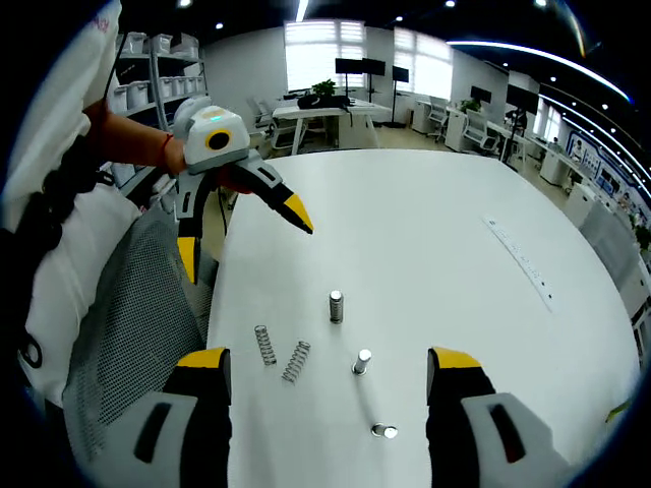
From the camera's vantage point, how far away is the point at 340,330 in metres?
0.262

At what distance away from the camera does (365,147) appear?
9.177 ft

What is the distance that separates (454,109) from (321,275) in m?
4.455

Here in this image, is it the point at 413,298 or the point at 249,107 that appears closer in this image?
the point at 413,298

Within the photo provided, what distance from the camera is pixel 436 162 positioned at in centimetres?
67.2

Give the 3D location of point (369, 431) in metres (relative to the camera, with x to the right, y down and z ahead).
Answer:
(0.043, 0.193, 0.167)

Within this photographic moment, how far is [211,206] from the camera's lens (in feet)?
6.738

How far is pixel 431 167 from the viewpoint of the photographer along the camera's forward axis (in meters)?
0.634

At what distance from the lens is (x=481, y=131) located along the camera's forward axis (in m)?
2.336

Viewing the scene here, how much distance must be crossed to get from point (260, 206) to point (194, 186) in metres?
0.277

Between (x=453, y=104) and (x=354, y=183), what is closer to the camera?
(x=354, y=183)

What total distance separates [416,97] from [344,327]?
17.298ft

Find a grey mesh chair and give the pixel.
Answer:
(142, 304)

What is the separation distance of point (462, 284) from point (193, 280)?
37.1 centimetres

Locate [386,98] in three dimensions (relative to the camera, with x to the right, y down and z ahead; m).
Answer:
(1.222, -3.318, 3.642)

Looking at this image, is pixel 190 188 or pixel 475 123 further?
pixel 475 123

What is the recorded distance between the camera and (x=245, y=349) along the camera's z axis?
0.794ft

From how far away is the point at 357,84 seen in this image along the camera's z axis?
11.235 ft
